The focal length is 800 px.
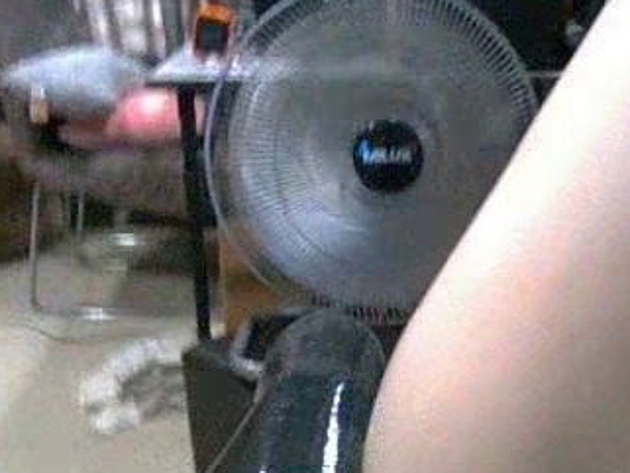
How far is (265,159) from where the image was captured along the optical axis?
0.98 m

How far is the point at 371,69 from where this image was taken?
0.98 m

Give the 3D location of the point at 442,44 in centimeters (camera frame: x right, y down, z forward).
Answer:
(15.7, -23.3, 97.9)

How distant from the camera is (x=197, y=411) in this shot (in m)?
1.16

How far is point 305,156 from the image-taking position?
0.98 metres

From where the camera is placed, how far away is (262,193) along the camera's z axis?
98.9cm

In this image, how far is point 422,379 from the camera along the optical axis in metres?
0.06

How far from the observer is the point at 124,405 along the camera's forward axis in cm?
148.9

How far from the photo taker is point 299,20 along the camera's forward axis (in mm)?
975

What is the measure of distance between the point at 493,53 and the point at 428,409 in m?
0.98

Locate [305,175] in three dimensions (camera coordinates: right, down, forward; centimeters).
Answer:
(-1.1, -7.3, 98.4)

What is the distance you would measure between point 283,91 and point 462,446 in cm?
94.3

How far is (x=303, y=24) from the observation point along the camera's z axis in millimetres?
975

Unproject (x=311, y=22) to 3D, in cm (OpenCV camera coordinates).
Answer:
(-0.3, -25.3, 97.5)
